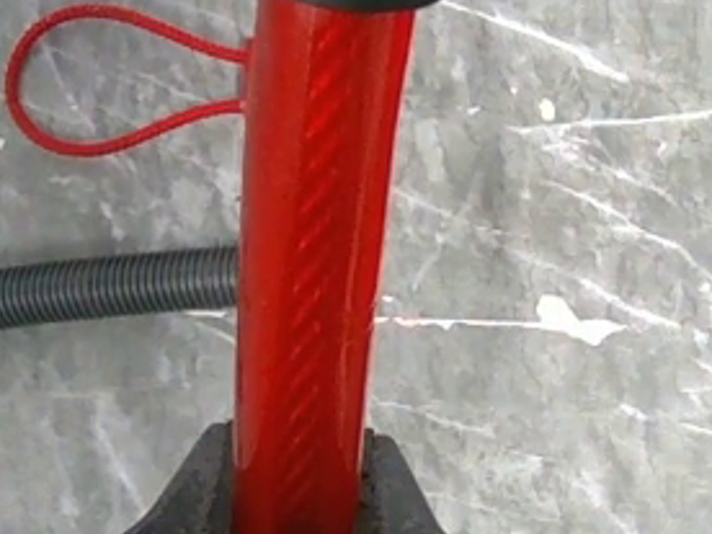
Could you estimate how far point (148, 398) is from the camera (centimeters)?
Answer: 45.3 cm.
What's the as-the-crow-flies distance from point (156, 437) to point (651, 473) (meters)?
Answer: 0.197 m.
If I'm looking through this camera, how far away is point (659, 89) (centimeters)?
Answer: 43.6 cm.
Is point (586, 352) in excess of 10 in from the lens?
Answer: Yep.
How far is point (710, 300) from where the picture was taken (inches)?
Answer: 16.7 in.
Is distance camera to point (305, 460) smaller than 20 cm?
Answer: Yep.
